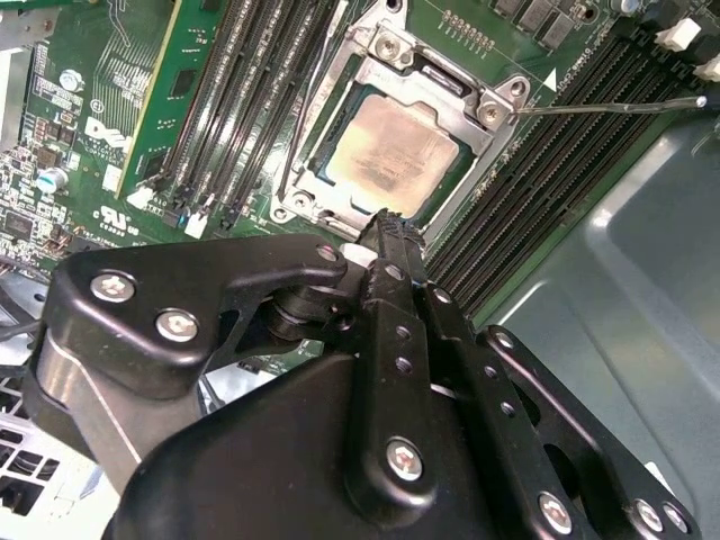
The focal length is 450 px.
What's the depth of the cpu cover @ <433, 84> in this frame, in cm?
16.4cm

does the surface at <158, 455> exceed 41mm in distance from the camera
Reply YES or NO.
YES

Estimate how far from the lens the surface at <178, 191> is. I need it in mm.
185mm

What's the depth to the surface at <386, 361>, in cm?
8.1cm

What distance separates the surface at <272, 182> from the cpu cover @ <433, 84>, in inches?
3.0in

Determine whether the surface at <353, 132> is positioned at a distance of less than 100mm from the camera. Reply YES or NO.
NO

